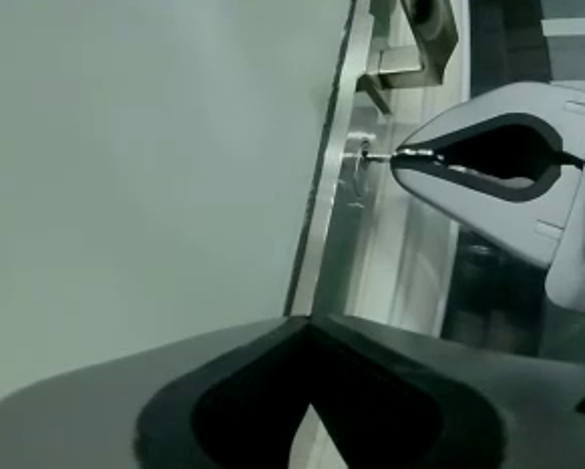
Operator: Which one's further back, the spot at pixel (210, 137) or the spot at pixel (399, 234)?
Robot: the spot at pixel (399, 234)
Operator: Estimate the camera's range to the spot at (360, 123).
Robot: 18.3 cm
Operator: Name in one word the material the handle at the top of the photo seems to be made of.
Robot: Metal
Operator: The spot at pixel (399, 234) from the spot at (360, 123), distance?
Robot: 9.6 cm
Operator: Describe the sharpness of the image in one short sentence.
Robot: The image is somewhat soft and blurry, with little fine detail.
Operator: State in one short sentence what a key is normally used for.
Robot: It is normally used to lock or unlock something, such as a door.
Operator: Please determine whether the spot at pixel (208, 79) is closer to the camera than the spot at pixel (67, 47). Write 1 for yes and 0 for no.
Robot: 0
